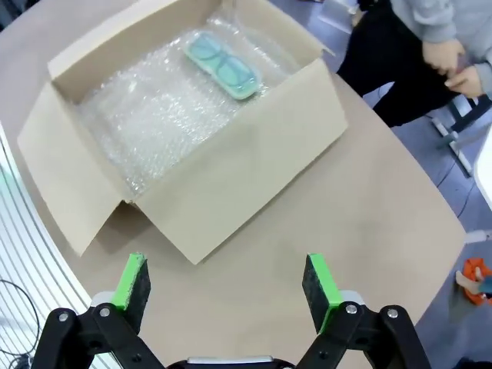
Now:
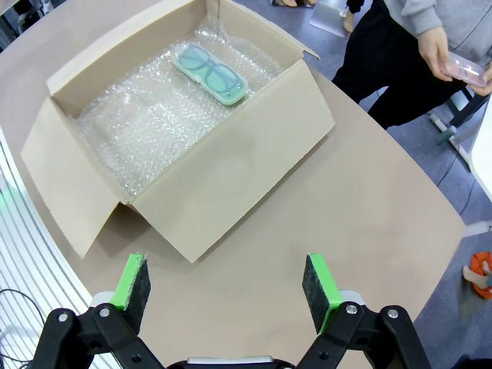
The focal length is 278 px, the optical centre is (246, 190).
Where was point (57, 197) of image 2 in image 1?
[54, 189]
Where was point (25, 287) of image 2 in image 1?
[18, 279]
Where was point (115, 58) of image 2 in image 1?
[122, 43]
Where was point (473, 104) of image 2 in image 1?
[476, 111]
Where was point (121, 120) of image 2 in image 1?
[124, 109]
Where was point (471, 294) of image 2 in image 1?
[462, 298]
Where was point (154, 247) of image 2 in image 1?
[156, 246]
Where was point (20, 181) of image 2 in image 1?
[15, 167]
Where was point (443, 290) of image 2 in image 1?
hidden
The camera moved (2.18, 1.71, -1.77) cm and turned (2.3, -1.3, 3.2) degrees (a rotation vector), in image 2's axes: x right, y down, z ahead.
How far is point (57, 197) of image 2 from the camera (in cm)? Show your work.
In image 1: (54, 189)
Lens distortion: too large to triangulate
Depth ≈ 35.0 cm
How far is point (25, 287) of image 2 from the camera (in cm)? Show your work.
In image 1: (18, 279)
Lens distortion: too large to triangulate
Depth ≈ 36.8 cm
